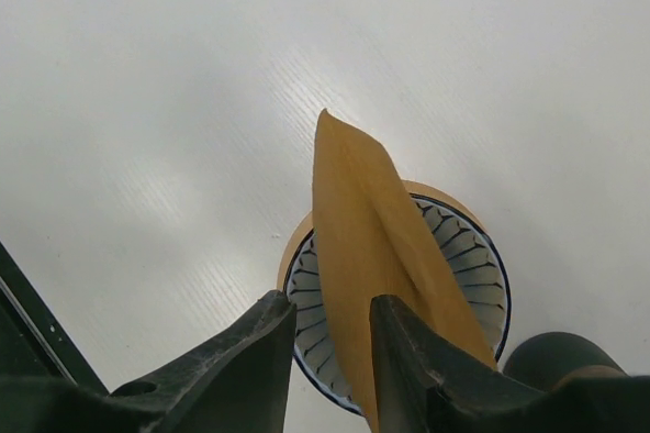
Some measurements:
Input: Is the brown paper coffee filter on the left or right of the gripper as seen in the photo?
Output: Right.
Input: How far must you still advance to be level with the brown paper coffee filter (centimeters)?
Output: 1 centimeter.
